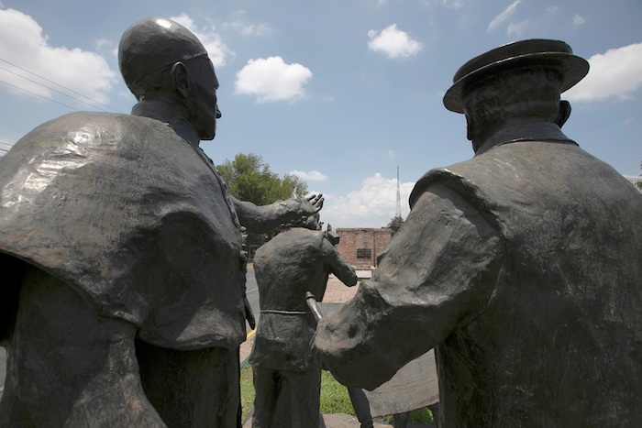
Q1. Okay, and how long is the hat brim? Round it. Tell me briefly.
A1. Approximately 0.34 m.

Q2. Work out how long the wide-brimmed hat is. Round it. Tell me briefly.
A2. Around 0.30 m long.

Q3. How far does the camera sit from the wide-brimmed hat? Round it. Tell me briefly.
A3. Approximately 1.18 m.

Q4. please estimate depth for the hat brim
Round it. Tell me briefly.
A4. I'd estimate 1.20 m.

